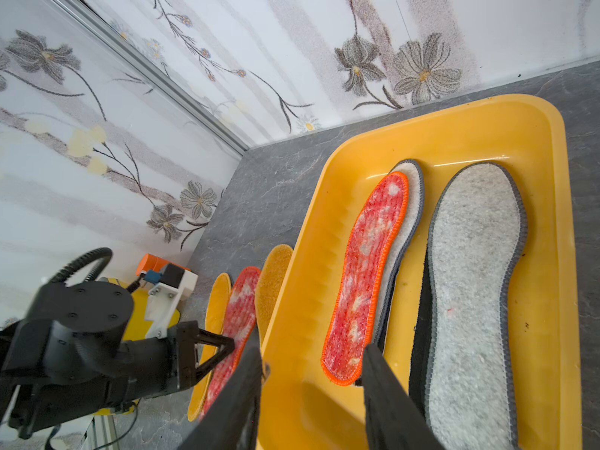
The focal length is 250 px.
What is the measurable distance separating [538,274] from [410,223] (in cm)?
11.5

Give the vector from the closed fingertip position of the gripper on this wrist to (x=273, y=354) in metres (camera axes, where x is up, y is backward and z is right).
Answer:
(-0.089, -0.196, -0.033)

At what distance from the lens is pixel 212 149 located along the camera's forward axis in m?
0.802

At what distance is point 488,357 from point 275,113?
60.2cm

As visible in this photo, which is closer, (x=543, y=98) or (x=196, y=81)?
(x=543, y=98)

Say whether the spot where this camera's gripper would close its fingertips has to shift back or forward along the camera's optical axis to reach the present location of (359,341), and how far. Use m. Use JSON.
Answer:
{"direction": "forward", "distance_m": 0.161}

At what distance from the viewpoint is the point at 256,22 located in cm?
44.0

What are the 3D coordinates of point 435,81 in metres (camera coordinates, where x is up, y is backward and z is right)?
(0.206, -0.380, 0.209)

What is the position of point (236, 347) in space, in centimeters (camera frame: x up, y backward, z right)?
(-16.7, -38.0, -9.2)

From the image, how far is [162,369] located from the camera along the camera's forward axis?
0.284 metres

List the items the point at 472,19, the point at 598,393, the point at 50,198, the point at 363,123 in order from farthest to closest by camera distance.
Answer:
the point at 50,198
the point at 363,123
the point at 472,19
the point at 598,393

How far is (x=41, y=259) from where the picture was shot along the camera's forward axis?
0.581m

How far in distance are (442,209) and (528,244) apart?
0.079 m

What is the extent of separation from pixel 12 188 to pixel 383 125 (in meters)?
0.751

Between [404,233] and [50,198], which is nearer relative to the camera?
[404,233]

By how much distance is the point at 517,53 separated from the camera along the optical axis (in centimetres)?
30.3

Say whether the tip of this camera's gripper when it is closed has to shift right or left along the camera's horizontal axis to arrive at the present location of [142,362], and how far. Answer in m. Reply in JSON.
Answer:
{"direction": "left", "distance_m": 0.166}

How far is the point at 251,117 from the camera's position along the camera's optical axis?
69.3cm

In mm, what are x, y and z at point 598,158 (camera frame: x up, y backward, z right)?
(55, -218, 268)

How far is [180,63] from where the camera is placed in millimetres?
621

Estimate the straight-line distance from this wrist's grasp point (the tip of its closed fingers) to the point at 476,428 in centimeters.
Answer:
17.6

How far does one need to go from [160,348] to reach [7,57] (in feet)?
2.134

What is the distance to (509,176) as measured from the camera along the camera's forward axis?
9.78 inches

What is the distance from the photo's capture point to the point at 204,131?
781 millimetres

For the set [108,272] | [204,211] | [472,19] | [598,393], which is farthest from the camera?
[204,211]

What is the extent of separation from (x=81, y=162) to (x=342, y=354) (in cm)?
70.5

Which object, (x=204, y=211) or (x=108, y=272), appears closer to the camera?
(x=108, y=272)
